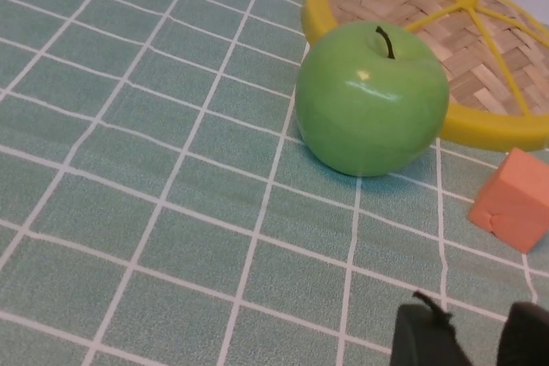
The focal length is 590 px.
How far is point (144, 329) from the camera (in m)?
0.23
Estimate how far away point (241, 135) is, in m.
0.33
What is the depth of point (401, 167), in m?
0.32
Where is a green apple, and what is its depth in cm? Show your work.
Position in the image: (373, 89)
Edge pixels: (372, 21), (372, 175)
Size in the image = 175 - 21 = 154 px
Real size ~ 7.9 cm
Distance = focal length * real size / size in the image = 590 * 7.9 / 154 = 30.3 cm
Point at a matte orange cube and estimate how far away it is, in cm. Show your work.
Position in the image: (517, 207)
Edge pixels: (499, 238), (545, 163)
Size in the image = sqrt((545 - 499)**2 + (238 - 163)**2) = 88 px
Real size ~ 4.7 cm
Distance = focal length * real size / size in the image = 590 * 4.7 / 88 = 31.5 cm
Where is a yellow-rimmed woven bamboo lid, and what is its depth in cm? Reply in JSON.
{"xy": [515, 76], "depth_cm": 40.2}
